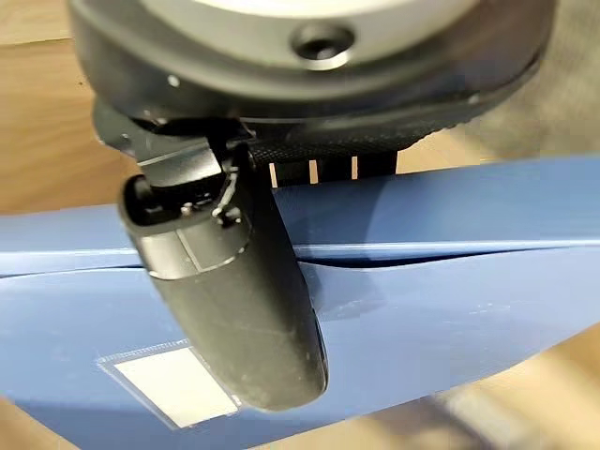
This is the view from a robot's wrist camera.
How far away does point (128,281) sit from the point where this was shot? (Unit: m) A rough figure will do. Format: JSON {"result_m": 0.09}
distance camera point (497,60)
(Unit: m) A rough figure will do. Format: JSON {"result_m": 0.04}
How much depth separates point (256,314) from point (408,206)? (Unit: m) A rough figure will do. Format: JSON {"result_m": 0.02}
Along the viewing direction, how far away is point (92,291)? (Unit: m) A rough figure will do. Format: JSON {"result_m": 0.09}
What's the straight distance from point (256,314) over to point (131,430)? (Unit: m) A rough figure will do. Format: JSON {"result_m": 0.18}
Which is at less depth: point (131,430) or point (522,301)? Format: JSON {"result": "point (522,301)"}
